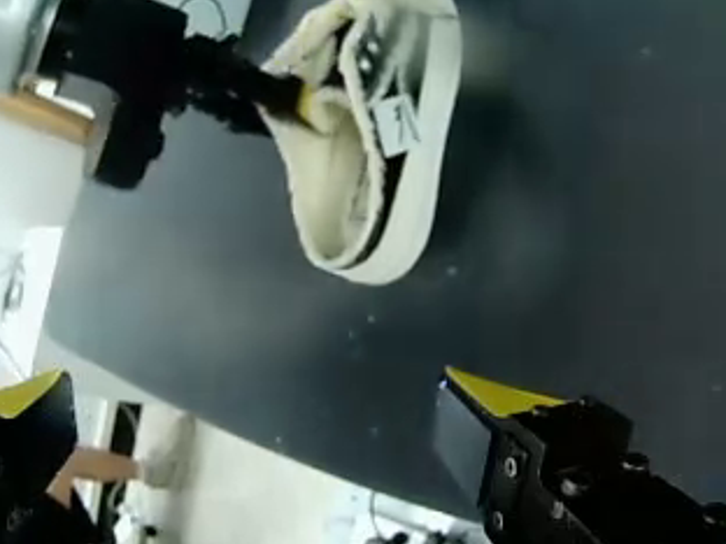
Prompt: Estimate the distance that separates the surface at [245, 168] and the shoe at [375, 133]. Use a full sentence.
Response: The segment joining the surface at [245, 168] and the shoe at [375, 133] has a length of 21.7 centimeters.

Prompt: How far does the camera sit from the surface at [243, 424]? Use a full sentence.
Response: The distance from the camera to the surface at [243, 424] is 38.3 centimeters.

Prompt: Say the depth of the surface at [229, 445]. Use a full sentence.
Response: Measured from the camera, the surface at [229, 445] is 143.4 centimeters away.

